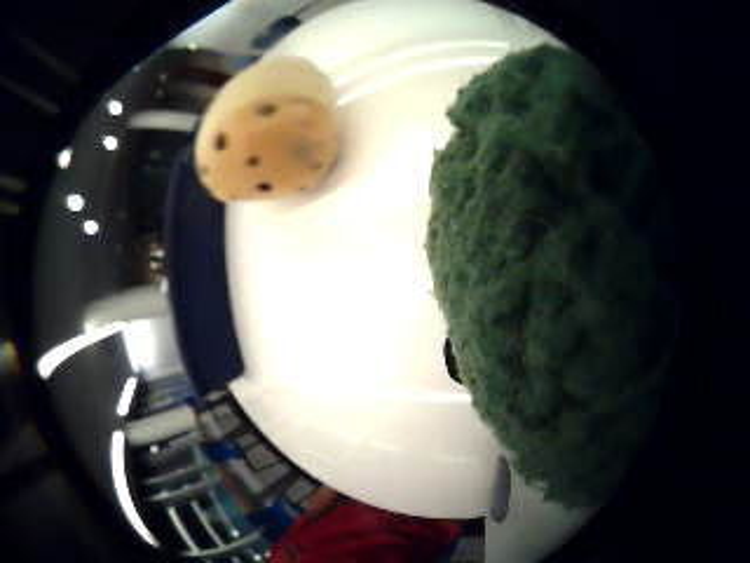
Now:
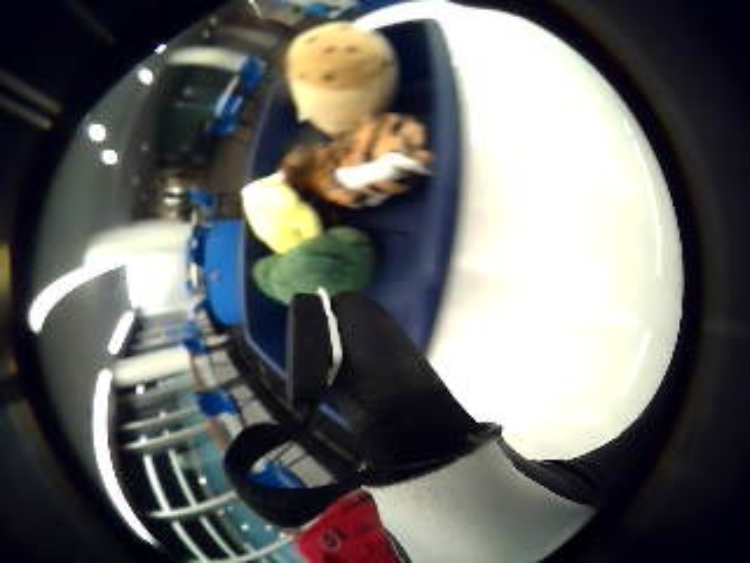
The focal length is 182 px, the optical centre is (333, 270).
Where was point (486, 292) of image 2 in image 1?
[253, 310]
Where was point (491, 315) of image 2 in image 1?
[260, 326]
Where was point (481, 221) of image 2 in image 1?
[241, 263]
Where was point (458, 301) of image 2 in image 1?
[247, 319]
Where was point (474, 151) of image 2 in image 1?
[234, 215]
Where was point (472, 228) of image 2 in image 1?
[239, 269]
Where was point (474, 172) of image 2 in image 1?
[235, 231]
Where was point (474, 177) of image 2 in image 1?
[235, 234]
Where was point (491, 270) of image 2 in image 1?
[250, 295]
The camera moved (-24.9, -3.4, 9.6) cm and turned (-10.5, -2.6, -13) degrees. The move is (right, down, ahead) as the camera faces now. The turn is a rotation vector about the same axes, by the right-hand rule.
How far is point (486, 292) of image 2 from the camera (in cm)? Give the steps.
Same point in image 1: (253, 310)
Lens distortion: too large to triangulate
Depth: about 14.2 cm
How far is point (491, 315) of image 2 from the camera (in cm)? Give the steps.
Same point in image 1: (260, 326)
Lens distortion: too large to triangulate
Depth: about 13.9 cm
